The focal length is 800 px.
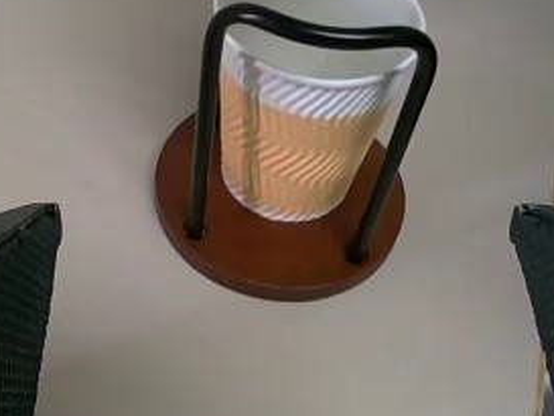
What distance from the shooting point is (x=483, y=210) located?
331 mm

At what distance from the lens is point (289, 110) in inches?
9.92

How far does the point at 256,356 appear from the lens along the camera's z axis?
277 mm

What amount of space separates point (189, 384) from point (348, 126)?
0.10 m

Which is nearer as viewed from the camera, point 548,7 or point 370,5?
point 370,5

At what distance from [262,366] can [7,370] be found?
19.9 cm

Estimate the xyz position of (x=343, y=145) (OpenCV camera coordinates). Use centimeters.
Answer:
(2.2, -2.1, 27.0)

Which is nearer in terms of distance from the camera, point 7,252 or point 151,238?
point 7,252

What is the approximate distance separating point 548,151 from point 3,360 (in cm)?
31.6

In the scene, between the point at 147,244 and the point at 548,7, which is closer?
the point at 147,244

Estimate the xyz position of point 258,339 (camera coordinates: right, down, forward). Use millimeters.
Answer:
(-7, 46, 281)

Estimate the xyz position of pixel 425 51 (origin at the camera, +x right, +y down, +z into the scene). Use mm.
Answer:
(42, -45, 232)

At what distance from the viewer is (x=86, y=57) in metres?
0.35

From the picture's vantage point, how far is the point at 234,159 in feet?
0.94

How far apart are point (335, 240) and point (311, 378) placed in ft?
0.18

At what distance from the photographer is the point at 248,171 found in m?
0.28

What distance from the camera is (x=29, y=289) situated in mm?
92

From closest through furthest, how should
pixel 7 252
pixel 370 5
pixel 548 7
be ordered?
pixel 7 252, pixel 370 5, pixel 548 7

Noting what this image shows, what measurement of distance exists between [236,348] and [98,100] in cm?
12.7

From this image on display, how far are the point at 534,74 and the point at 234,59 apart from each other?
0.20 m

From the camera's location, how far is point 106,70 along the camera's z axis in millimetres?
348

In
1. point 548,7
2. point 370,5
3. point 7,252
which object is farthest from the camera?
point 548,7

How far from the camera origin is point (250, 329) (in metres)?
0.28
